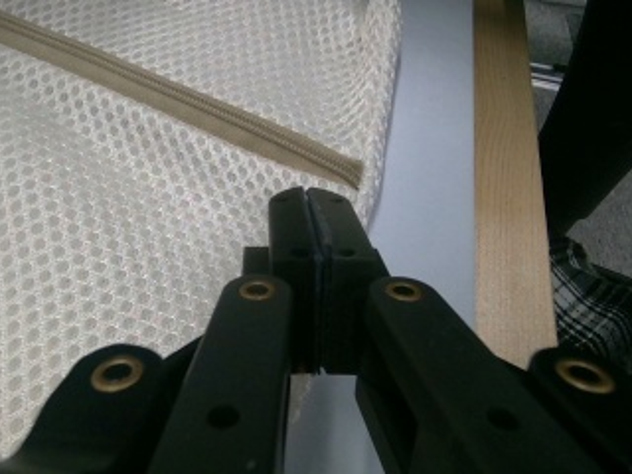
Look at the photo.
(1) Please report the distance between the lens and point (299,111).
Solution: roughly 13.0 cm
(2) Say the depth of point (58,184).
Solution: roughly 10.4 cm
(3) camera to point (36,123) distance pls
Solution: roughly 11.0 cm
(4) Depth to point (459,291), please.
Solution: roughly 11.8 cm
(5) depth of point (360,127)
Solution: roughly 13.0 cm
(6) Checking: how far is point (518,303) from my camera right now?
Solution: roughly 13.9 cm
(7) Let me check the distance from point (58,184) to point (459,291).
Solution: roughly 10.9 cm
